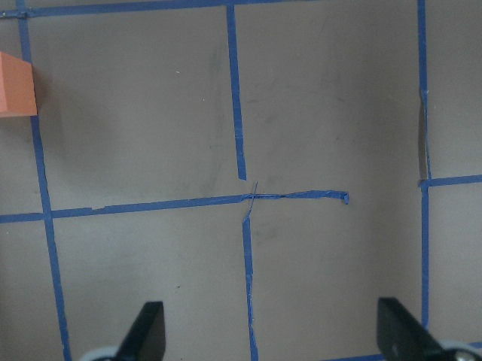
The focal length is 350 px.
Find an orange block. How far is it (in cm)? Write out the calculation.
Pixel: (17, 95)
Edges: (18, 59), (18, 116)
Apparent size = 116 - 59 = 57 px
Actual size ≈ 6.3 cm
Distance from the camera = focal length · actual size / apparent size = 350 · 6.3 / 57 = 38.7 cm
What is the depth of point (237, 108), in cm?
43.3
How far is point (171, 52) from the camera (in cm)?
41.8
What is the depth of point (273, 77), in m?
0.430
